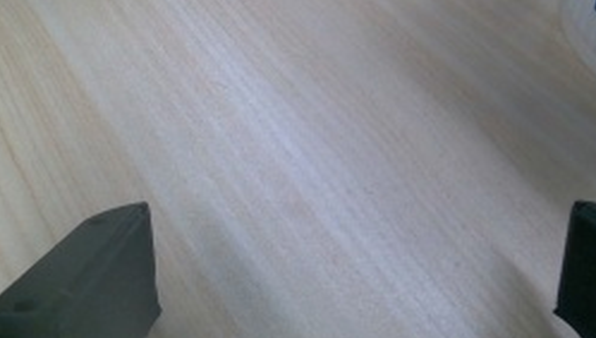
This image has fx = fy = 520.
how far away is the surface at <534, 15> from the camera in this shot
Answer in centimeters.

Around 14.4 centimeters

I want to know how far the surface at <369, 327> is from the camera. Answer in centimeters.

Around 10.4 centimeters

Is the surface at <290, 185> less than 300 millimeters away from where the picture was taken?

Yep

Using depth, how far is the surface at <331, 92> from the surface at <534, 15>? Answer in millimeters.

Around 62 millimeters

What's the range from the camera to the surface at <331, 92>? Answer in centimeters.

Around 13.3 centimeters

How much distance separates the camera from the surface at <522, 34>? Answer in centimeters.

Around 14.1 centimeters

